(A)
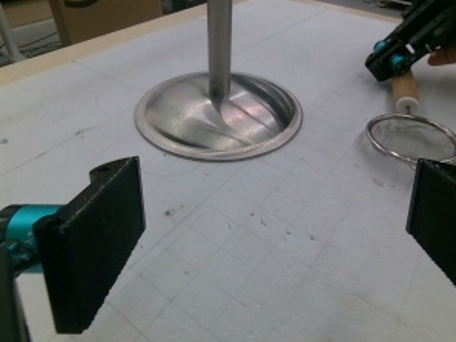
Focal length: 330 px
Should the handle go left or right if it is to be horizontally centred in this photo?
Left.
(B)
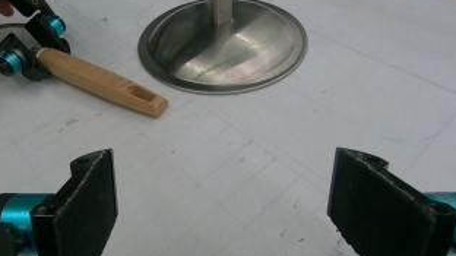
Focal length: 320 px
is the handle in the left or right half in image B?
Left.
